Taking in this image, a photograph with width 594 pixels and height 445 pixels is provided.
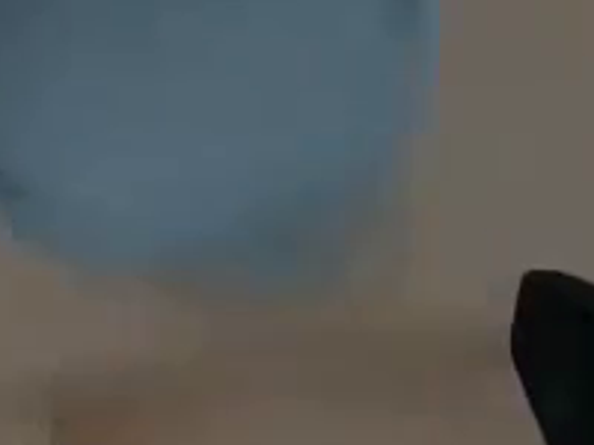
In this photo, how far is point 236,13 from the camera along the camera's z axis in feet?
0.389

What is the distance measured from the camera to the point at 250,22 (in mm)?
118

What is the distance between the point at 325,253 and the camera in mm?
189

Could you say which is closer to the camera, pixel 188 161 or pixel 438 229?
pixel 188 161

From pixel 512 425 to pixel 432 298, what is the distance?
5.5cm

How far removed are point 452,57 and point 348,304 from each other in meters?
0.052

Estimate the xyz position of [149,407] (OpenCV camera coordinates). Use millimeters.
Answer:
(-36, 44, 231)

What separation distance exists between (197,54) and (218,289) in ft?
0.262

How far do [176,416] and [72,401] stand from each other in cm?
2.6

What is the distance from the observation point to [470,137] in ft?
0.627

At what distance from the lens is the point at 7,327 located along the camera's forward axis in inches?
7.53

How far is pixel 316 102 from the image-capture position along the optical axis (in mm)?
115

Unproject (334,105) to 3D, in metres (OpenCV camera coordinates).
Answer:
(0.004, -0.014, 0.115)

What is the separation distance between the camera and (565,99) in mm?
191

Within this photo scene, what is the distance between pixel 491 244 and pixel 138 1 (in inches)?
3.69

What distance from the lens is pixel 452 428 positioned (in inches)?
8.97

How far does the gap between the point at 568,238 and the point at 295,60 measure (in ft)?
0.291

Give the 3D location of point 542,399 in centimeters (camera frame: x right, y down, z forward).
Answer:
(2.5, 1.9, 11.1)

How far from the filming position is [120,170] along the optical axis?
0.372ft
